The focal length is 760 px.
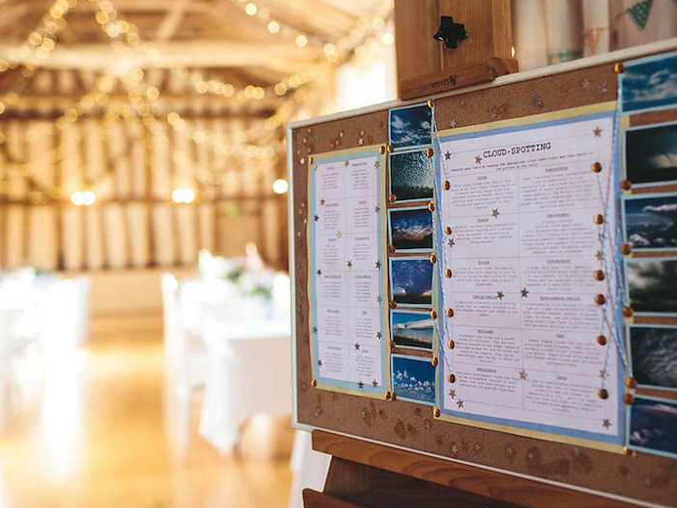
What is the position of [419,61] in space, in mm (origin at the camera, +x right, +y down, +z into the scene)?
(259, -617, 2433)

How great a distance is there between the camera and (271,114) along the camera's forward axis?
56.3ft

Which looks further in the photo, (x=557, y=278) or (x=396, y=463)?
(x=396, y=463)

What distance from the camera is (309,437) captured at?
3.33 meters

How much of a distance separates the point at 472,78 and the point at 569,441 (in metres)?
0.72

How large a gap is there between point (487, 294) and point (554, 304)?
0.15 meters

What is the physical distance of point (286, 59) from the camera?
1257cm

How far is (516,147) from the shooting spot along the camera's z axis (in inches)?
57.7

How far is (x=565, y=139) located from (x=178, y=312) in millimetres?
4335

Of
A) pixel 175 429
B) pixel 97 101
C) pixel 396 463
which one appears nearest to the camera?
pixel 396 463

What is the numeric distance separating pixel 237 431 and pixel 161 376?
3516 mm

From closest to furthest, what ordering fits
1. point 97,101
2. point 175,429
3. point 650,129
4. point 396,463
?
1. point 650,129
2. point 396,463
3. point 175,429
4. point 97,101

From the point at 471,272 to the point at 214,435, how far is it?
330 centimetres

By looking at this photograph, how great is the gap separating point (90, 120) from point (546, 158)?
52.7ft

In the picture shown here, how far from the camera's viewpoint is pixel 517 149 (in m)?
1.46

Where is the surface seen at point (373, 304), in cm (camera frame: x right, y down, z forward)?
(8, 12, 175)

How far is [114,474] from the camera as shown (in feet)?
14.8

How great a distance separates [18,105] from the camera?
15.8 m

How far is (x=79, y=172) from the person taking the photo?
16.2 m

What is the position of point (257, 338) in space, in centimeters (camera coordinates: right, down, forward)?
(-46, 48, 435)

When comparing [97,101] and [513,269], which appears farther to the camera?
[97,101]

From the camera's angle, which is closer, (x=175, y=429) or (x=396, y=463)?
(x=396, y=463)

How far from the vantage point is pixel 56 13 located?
10242 mm
